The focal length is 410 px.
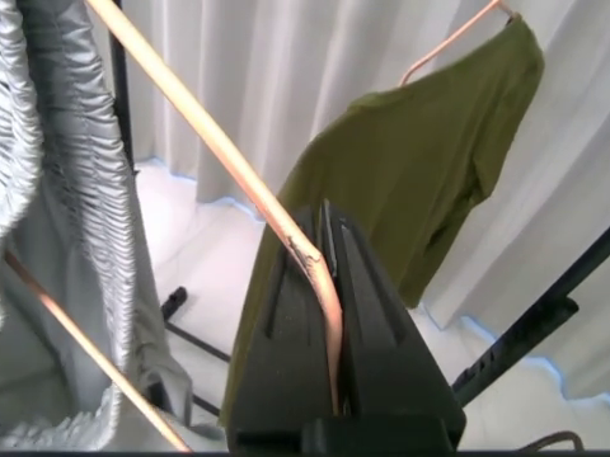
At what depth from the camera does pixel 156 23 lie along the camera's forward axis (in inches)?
53.12

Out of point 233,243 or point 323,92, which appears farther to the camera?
point 233,243

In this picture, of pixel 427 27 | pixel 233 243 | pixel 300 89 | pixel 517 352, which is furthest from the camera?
pixel 233 243

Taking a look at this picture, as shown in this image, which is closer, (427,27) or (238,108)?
(427,27)

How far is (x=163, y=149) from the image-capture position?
5.550 feet

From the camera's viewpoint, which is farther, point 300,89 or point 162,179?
point 162,179

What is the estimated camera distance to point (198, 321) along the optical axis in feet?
4.139

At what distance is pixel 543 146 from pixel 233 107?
93.5cm

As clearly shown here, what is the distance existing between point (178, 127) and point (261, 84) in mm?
427

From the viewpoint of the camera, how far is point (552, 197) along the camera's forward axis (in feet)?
3.426

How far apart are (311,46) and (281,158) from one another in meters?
0.399

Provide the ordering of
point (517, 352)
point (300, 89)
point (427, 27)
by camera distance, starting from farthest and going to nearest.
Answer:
point (300, 89)
point (427, 27)
point (517, 352)

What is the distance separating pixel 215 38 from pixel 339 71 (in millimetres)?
409

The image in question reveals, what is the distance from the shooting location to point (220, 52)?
4.120 feet

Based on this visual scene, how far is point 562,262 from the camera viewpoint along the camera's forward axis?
1152mm

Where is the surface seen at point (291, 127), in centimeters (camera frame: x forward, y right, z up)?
(133.1, -4.6, 32.9)

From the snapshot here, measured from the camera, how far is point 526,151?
102.3cm

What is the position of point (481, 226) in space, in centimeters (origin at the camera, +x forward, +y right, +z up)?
(119.4, 50.1, 0.6)

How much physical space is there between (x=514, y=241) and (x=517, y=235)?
23mm

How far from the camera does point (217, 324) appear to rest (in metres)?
1.273

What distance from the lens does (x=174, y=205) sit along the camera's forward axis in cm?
161.0

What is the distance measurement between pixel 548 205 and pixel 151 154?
1.473 metres

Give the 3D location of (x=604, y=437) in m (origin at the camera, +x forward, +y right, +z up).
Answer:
(1.293, 0.923, -0.646)
